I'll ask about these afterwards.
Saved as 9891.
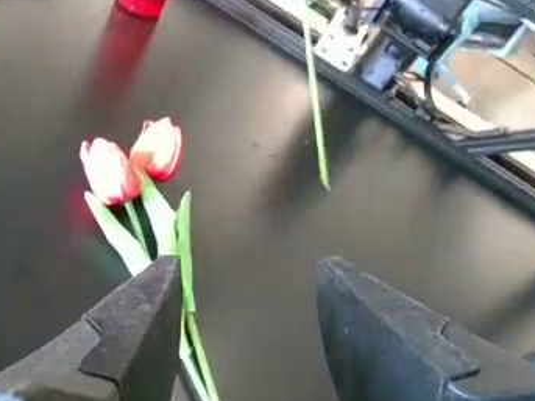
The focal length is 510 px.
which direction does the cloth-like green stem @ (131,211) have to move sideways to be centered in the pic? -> right
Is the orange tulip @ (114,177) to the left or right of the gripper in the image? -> left
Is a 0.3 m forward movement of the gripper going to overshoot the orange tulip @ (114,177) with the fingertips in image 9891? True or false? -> true
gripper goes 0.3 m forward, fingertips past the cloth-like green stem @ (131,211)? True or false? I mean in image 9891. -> true
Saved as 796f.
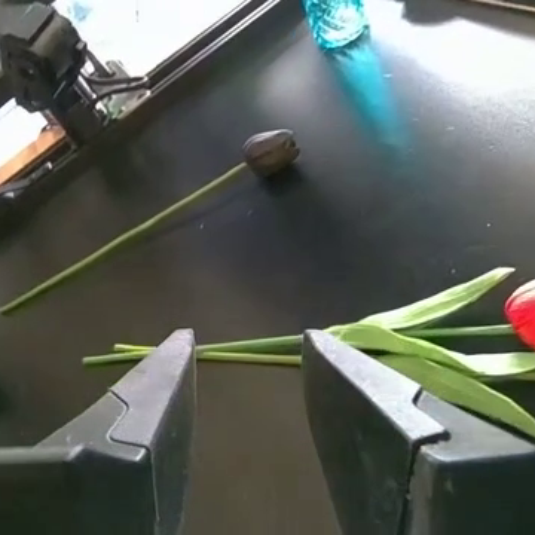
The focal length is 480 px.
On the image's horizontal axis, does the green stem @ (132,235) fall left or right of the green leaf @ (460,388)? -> left
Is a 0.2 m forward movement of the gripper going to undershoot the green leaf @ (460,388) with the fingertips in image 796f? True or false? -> false
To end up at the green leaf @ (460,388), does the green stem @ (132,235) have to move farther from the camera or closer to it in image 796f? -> closer
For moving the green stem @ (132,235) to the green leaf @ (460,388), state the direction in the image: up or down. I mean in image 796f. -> down
